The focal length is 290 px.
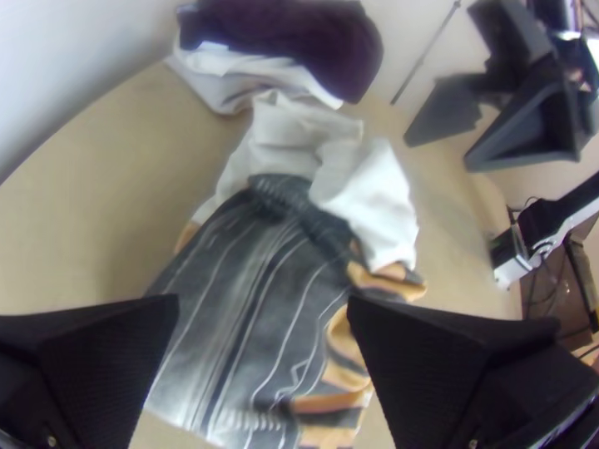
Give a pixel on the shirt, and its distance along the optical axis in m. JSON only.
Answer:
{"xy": [249, 291], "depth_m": 0.175}

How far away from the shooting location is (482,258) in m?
0.41

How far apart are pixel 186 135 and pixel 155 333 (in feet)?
0.93

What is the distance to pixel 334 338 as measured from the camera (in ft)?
0.59

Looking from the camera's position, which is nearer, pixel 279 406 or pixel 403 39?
pixel 279 406

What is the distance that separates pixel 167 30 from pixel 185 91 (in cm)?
41.3

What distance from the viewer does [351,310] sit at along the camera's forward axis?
109 millimetres

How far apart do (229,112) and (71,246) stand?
0.25 metres

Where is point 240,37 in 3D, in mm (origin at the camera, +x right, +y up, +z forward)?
(-69, 244, 309)

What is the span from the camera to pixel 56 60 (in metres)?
0.30

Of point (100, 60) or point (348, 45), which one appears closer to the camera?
point (348, 45)

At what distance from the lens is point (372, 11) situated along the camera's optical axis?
839mm

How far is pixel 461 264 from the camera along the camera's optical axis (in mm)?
374

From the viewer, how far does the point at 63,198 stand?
0.699ft

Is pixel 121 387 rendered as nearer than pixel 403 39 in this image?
Yes

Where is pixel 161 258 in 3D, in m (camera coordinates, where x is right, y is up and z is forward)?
(-0.119, -0.029, 0.227)

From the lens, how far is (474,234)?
431 mm

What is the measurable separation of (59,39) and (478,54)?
1.25 meters
